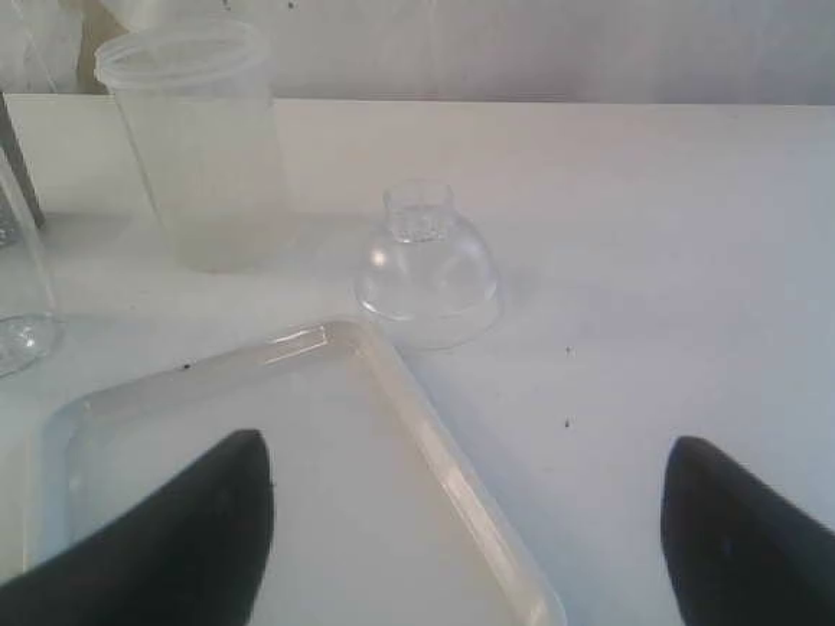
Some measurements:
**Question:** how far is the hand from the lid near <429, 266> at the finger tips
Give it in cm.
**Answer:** 27.8 centimeters

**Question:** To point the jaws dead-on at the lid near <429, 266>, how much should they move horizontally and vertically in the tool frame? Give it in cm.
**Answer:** left: 1.5 centimeters and down: 3.6 centimeters

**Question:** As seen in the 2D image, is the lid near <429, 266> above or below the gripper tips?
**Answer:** above

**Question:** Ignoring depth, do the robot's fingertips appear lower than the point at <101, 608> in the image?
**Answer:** no

